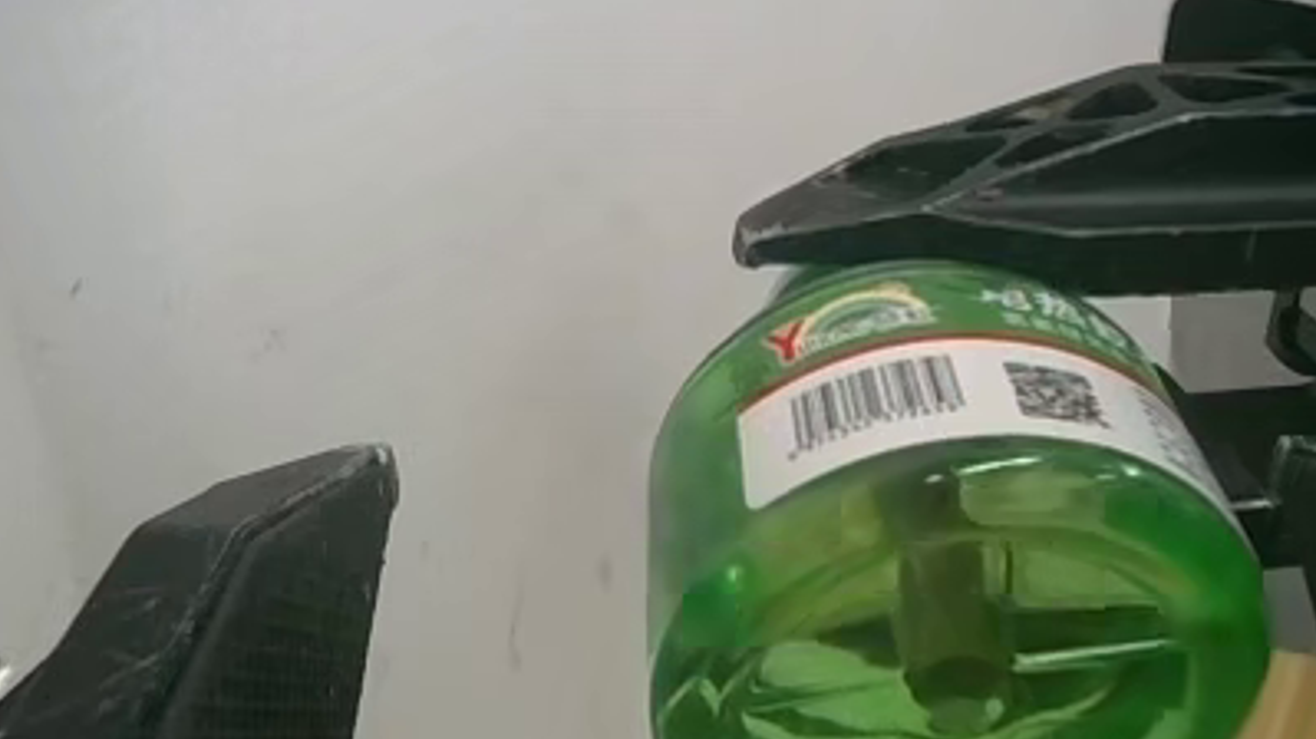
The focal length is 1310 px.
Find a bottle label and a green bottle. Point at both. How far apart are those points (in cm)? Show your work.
Bottle label: pixel (908, 390), depth ≈ 10.1 cm
Green bottle: pixel (958, 628), depth ≈ 10.2 cm
Offset across the image ≈ 1.9 cm
Depth offset = 10.2 − 10.1 = 0.1 cm
Total distance = √(offset across the image² + depth offset²) = √(1.9² + 0.1²) = 1.9 cm
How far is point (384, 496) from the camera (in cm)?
9.8
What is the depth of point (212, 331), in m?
0.19
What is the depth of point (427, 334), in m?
0.23
